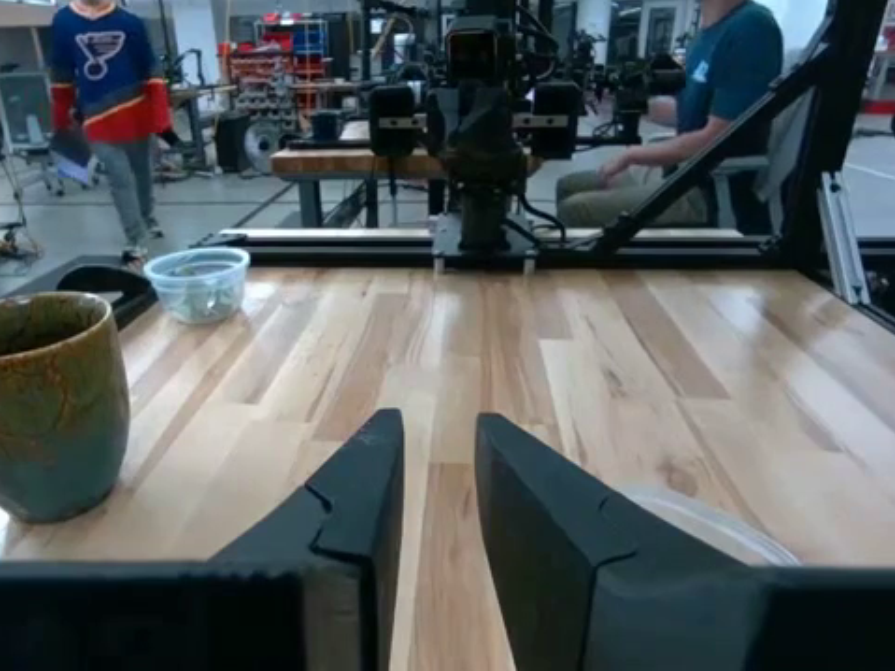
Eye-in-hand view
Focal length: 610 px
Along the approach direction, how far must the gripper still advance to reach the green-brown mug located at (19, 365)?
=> 17.0 centimeters.
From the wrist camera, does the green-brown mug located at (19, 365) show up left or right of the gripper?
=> Left.
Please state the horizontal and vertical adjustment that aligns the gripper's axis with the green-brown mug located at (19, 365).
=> Left: 19.0 centimeters, down: 5.5 centimeters.
